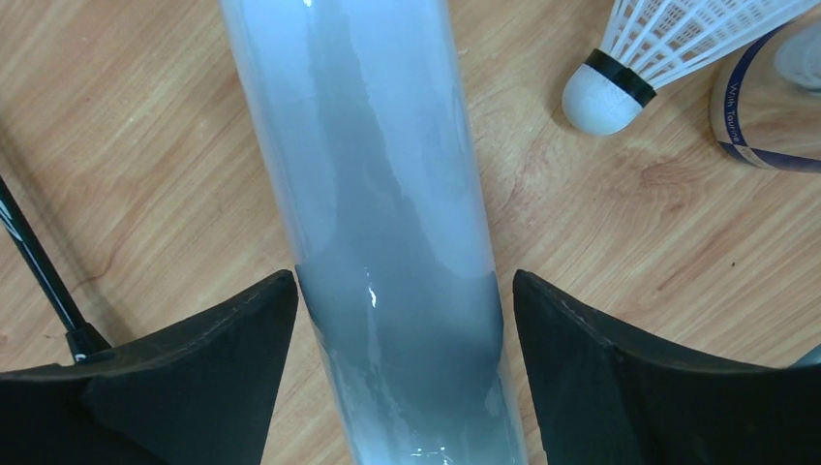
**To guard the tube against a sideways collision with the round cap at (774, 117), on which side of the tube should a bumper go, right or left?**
right

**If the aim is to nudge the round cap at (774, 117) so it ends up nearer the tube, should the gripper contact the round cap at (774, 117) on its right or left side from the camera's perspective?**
right

